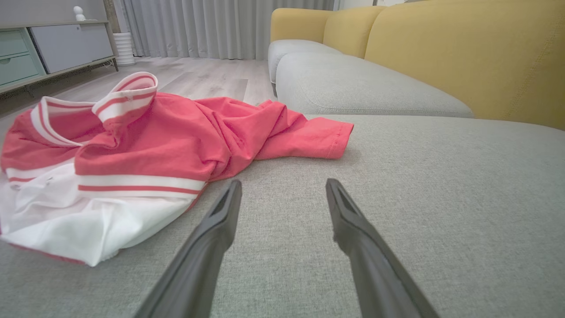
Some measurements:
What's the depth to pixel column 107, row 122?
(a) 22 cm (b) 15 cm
b

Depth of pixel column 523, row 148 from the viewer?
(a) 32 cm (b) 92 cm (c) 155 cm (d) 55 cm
a

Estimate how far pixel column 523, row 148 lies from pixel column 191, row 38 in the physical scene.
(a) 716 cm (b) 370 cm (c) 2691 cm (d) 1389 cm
b

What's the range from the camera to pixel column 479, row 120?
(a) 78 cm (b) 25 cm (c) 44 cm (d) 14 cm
c

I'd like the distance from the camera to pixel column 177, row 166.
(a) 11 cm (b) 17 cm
b

